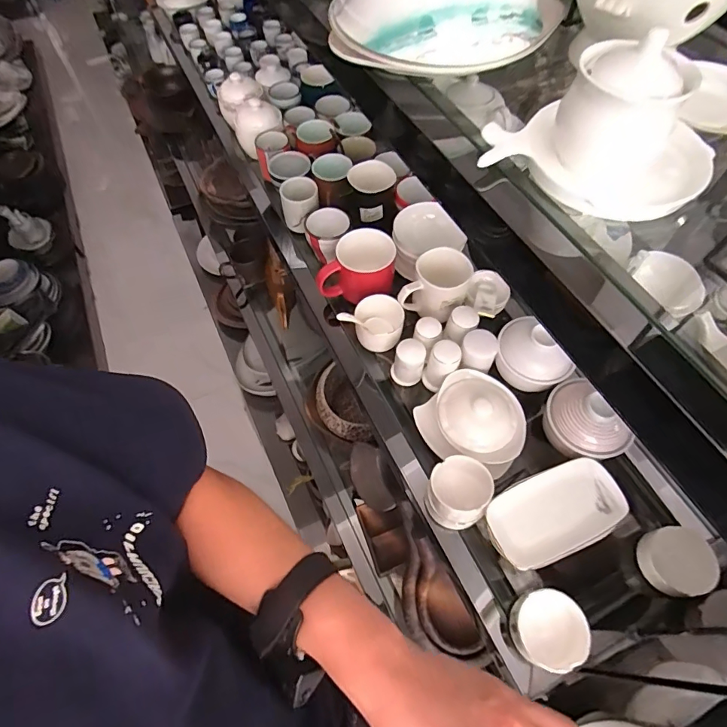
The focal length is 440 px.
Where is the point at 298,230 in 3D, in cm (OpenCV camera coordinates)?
(-11.7, -24.0, 79.8)

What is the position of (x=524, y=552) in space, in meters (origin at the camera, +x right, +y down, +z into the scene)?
(0.176, 0.207, 0.485)

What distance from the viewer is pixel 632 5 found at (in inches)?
14.28

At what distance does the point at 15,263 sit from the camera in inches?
70.71

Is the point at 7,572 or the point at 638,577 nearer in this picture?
the point at 7,572

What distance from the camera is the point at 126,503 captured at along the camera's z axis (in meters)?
0.266

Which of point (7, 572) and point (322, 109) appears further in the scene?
point (322, 109)

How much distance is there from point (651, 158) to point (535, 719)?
397mm

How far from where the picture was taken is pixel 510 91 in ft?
2.649

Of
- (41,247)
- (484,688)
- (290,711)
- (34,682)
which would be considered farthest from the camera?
(41,247)

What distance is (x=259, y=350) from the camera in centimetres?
148.4

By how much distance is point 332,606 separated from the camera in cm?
32.2

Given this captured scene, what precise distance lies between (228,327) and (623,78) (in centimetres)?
158.4

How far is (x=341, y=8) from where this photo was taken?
40.7 centimetres

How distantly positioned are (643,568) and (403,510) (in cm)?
32.7

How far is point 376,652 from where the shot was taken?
11.95 inches

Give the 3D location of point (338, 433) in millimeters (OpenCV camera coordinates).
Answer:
(-51, 142, 895)

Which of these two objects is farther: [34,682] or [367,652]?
[367,652]

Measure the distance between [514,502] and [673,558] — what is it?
0.201 m

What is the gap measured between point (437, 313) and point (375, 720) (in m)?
0.501

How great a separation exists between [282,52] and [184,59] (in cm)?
49.4

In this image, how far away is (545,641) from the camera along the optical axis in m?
0.483

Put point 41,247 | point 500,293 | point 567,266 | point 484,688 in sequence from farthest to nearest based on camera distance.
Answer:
point 41,247
point 500,293
point 567,266
point 484,688
